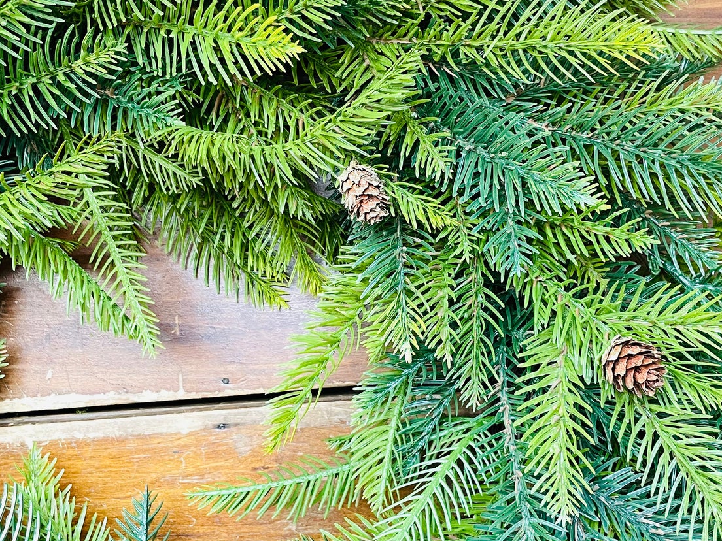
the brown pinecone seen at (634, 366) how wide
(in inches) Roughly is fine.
1 inch
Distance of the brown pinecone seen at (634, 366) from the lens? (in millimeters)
420 millimeters
